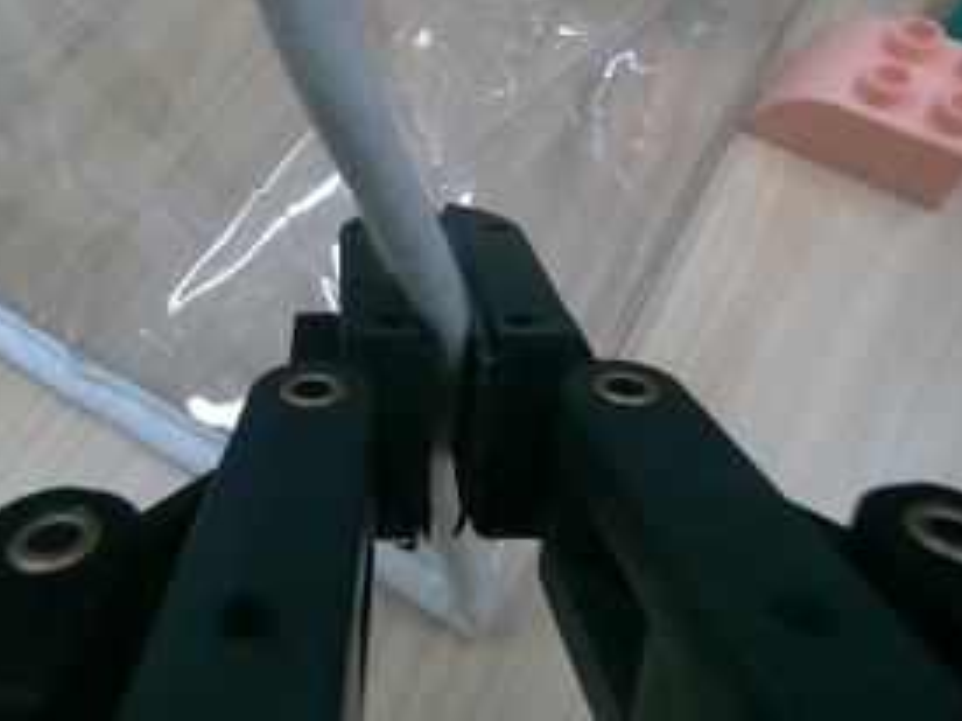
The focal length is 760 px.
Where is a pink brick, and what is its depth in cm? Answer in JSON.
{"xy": [890, 99], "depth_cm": 16.7}
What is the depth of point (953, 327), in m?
0.160
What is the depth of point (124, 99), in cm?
21.9
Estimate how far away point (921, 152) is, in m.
0.167
